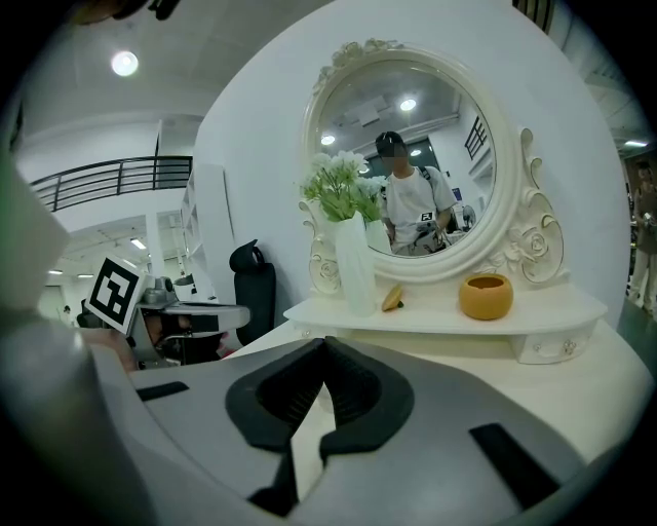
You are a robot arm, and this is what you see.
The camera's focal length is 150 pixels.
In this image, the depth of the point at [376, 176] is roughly 0.39 m.
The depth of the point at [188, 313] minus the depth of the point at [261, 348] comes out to -0.30 m.
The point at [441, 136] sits 0.26 m from the camera.
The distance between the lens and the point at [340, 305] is 0.41 m.
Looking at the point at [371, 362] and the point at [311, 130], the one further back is the point at [311, 130].
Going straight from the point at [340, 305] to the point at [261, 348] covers 0.28 m.
